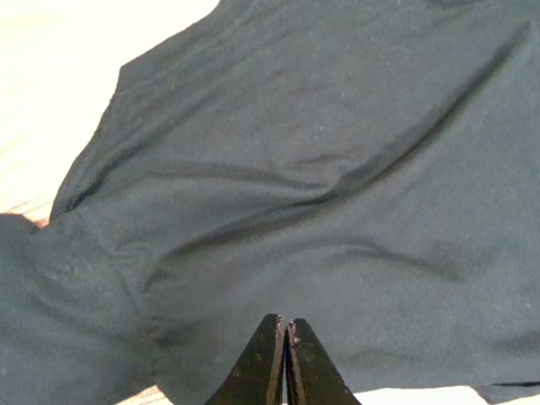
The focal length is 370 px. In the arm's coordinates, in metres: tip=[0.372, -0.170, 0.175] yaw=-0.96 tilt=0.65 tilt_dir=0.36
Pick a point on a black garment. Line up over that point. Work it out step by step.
Black garment: at (360, 168)
Going straight down, the gripper lands at: (239, 289)
Gap right in the picture ≈ 0.097 m
Gap up in the picture ≈ 0.099 m
Picture right, in the arm's axes = (cos(yaw), sin(yaw)) = (cos(-0.96), sin(-0.96)) = (0.574, -0.819)
Picture up, in the arm's axes = (-sin(yaw), cos(yaw)) = (0.819, 0.574)
Move = gap right × picture right + gap up × picture up = 0.097 × (0.574, -0.819) + 0.099 × (0.819, 0.574) = (0.137, -0.023) m
Goal = tip + move = (0.372, -0.170) + (0.137, -0.023) = (0.509, -0.193) m
Length of the move = √(0.137² + (-0.023)²) = 0.139 m
Lined up already (within 0.02 m)? 0.139 ≥ 0.02, so no
